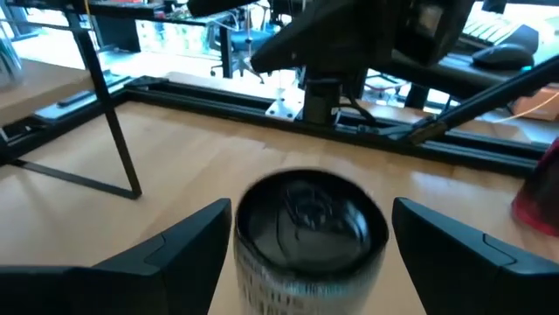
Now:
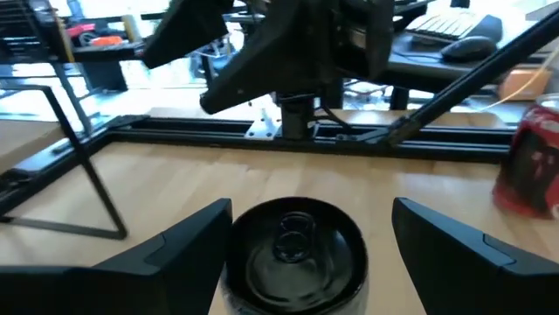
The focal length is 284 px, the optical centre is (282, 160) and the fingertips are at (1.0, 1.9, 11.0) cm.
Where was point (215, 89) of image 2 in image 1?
[271, 47]
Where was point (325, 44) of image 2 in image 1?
[393, 20]
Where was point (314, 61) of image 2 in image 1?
[376, 37]
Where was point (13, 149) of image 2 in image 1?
[44, 90]
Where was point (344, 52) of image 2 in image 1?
[406, 33]
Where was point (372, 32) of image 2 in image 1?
[452, 14]
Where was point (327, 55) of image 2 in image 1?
[390, 34]
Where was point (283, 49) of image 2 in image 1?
[347, 18]
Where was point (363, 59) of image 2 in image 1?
[428, 44]
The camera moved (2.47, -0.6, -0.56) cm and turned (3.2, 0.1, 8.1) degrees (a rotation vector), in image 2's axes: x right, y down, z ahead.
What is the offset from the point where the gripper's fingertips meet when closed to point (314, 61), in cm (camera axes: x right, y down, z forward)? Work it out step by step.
In image 1: (376, 37)
Lens distortion: small
Without the rotation = (376, 37) rotated by (-3.2, -0.1, -8.1) degrees = (357, 44)
Parallax in x = 357 - 314 = 43 px
Pixels from centre = 357 - 282 = 75 px
Depth = (focal length · move right - pixels from centre · move ahead) / parallax = (284 · 2.47 - 75 · (-0.56)) / 43 = (701.48 - (-42)) / 43 = 743.48 / 43 = 17.3 cm
Right of the camera = (x - centre x) · depth / focal length = (314 - 282) · 17.3 / 284 = 1.9 cm
Down from the camera = (y - centre y) · depth / focal length = (61 - 160) · 17.3 / 284 = -6.0 cm
From the fingertips = (right, down, depth) - fingertips = (1.9, -6.0, 17.3) - (1.0, 1.9, 11.0) = (0.9, -7.9, 6.3) cm
Is that point where the fingertips would close? no
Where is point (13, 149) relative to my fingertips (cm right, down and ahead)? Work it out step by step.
In image 1: (44, 90)
Lens distortion: small
Without the rotation = (44, 90) rotated by (-3.2, -0.1, -8.1) degrees = (39, 140)
Parallax in x = 39 - 13 = 26 px
Pixels from centre = 39 - 282 = -243 px
Depth = (focal length · move right - pixels from centre · move ahead) / parallax = (284 · 2.47 - (-243) · (-0.56)) / 26 = (701.48 - 136.08) / 26 = 565.4 / 26 = 21.7 cm
Right of the camera ≈ -20.8 cm
Down from the camera ≈ -0.9 cm
From the fingertips = (right, down, depth) - fingertips = (-20.8, -0.9, 21.7) - (1.0, 1.9, 11.0) = (-21.8, -2.8, 10.7) cm
Is that point where the fingertips would close? no
